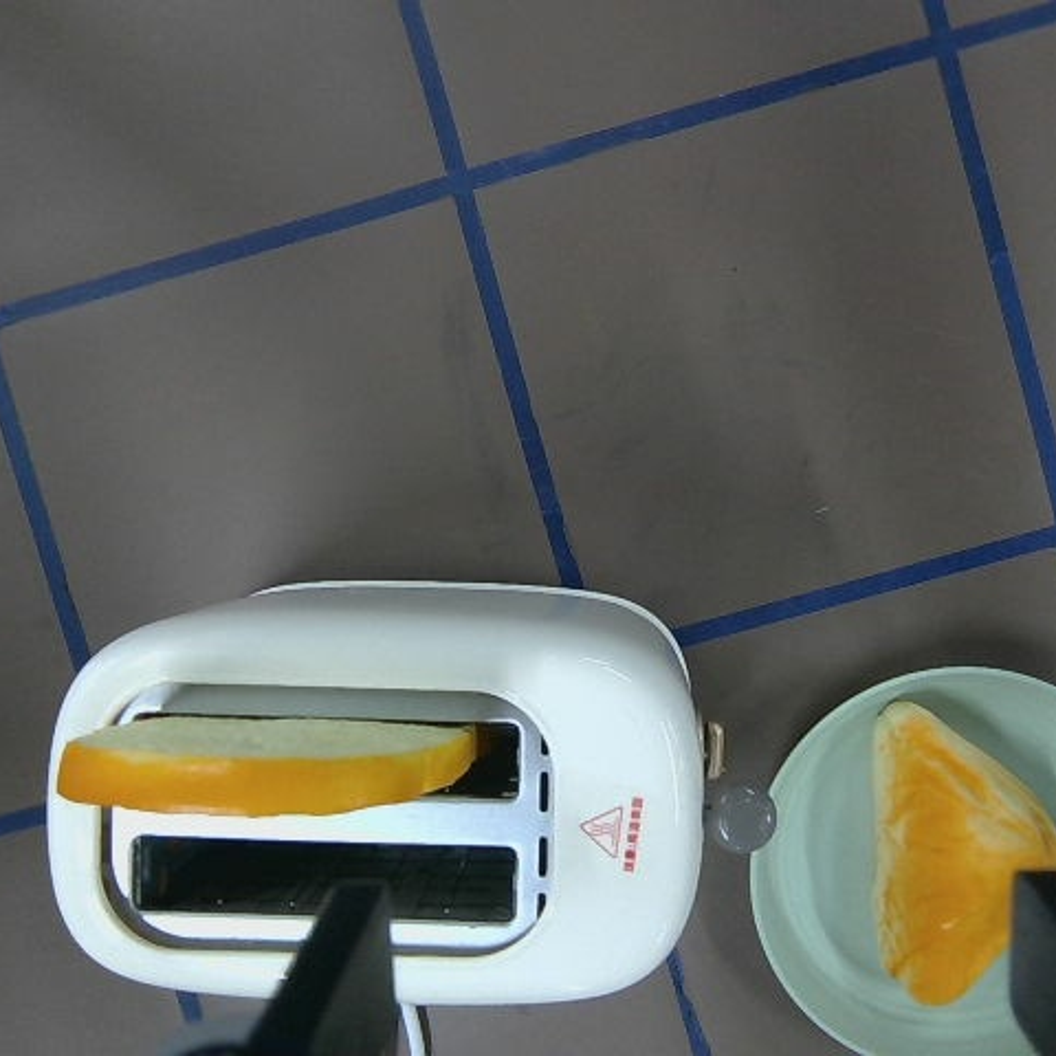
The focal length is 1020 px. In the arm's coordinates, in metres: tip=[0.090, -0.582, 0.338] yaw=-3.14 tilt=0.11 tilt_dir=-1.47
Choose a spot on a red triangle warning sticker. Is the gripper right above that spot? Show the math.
Red triangle warning sticker: at (606, 826)
Going straight down, the gripper lands at: (662, 699)
Gap right in the image ≈ -0.019 m
Gap up in the image ≈ -0.041 m
Image right, in the arm's axes = (cos(yaw), sin(yaw)) = (cos(-3.14), sin(-3.14)) = (-1.000, -0.002)
Image up, in the arm's axes = (-sin(yaw), cos(yaw)) = (0.002, -1.000)
Move = gap right × image right + gap up × image up = -0.019 × (-1.000, -0.002) + (-0.041) × (0.002, -1.000) = (0.019, 0.041) m
Goal = tip + move = (0.090, -0.582) + (0.019, 0.041) = (0.109, -0.541) m
Distance to move = √(0.019² + 0.041²) = 0.045 m
Lined up (within 0.02 m)? 0.045 ≥ 0.02, so no
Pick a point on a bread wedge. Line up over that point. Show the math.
Bread wedge: at (962, 823)
Going straight down, the gripper lands at: (662, 699)
Gap right in the image ≈ 0.136 m
Gap up in the image ≈ -0.078 m
Image right, in the arm's axes = (cos(yaw), sin(yaw)) = (cos(-3.14), sin(-3.14)) = (-1.000, -0.002)
Image up, in the arm's axes = (-sin(yaw), cos(yaw)) = (0.002, -1.000)
Move = gap right × image right + gap up × image up = 0.136 × (-1.000, -0.002) + (-0.078) × (0.002, -1.000) = (-0.136, 0.078) m
Goal = tip + move = (0.090, -0.582) + (-0.136, 0.078) = (-0.046, -0.504) m
Distance to move = √((-0.136)² + 0.078²) = 0.157 m
Already lined up (within 0.02 m)? 0.157 ≥ 0.02, so no
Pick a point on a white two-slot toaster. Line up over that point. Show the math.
White two-slot toaster: at (542, 874)
Going straight down, the gripper lands at: (662, 699)
Gap right in the image ≈ -0.041 m
Gap up in the image ≈ -0.059 m
Image right, in the arm's axes = (cos(yaw), sin(yaw)) = (cos(-3.14), sin(-3.14)) = (-1.000, -0.002)
Image up, in the arm's axes = (-sin(yaw), cos(yaw)) = (0.002, -1.000)
Move = gap right × image right + gap up × image up = -0.041 × (-1.000, -0.002) + (-0.059) × (0.002, -1.000) = (0.041, 0.059) m
Goal = tip + move = (0.090, -0.582) + (0.041, 0.059) = (0.131, -0.523) m
Distance to move = √(0.041² + 0.059²) = 0.072 m
Already lined up (within 0.02 m)? 0.072 ≥ 0.02, so no
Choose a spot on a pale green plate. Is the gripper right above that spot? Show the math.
Pale green plate: at (812, 878)
Going straight down, the gripper lands at: (662, 699)
Gap right in the image ≈ 0.077 m
Gap up in the image ≈ -0.118 m
Image right, in the arm's axes = (cos(yaw), sin(yaw)) = (cos(-3.14), sin(-3.14)) = (-1.000, -0.002)
Image up, in the arm's axes = (-sin(yaw), cos(yaw)) = (0.002, -1.000)
Move = gap right × image right + gap up × image up = 0.077 × (-1.000, -0.002) + (-0.118) × (0.002, -1.000) = (-0.077, 0.118) m
Goal = tip + move = (0.090, -0.582) + (-0.077, 0.118) = (0.013, -0.464) m
Distance to move = √((-0.077)² + 0.118²) = 0.141 m
Lined up (within 0.02 m)? 0.141 ≥ 0.02, so no
